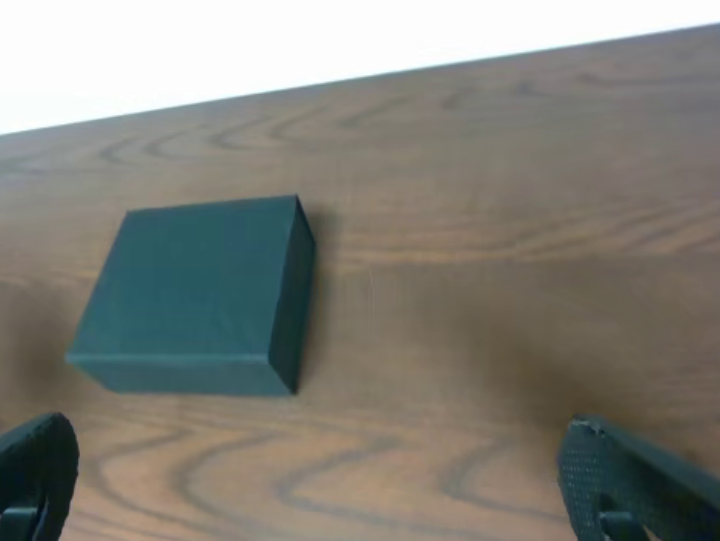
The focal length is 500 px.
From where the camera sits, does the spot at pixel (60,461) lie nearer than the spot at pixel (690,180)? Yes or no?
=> yes
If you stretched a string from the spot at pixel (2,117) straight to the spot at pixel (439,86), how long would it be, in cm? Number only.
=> 76.3
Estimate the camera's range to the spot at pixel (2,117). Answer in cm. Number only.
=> 83.3
